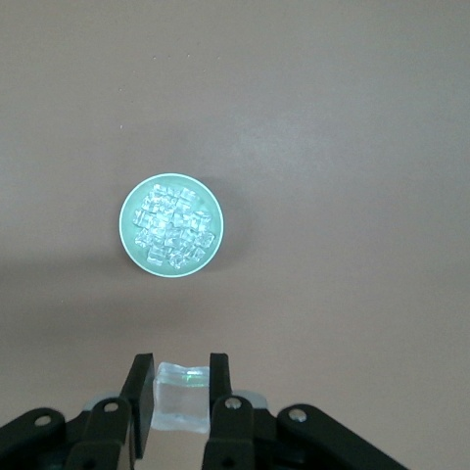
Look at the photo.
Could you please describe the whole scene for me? A small, round, pale green container filled with clear, shiny pieces sits on a plain greyish-brown surface. At the bottom of the view, the two black jaws of a gripper are on either side of a clear, block-like piece.
Quick check: width of the green bowl located at (128, 242)? 13.6 centimeters.
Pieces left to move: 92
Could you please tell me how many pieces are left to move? 92 pieces
Which sits in front relative to the camera, the ice cube located at (180, 394) or the green bowl located at (128, 242)? The ice cube.
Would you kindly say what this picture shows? It shows a black gripper with a clear piece between its jaws, near a pale green round container of small clear pieces on a plain surface.
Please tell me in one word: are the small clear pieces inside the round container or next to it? Inside
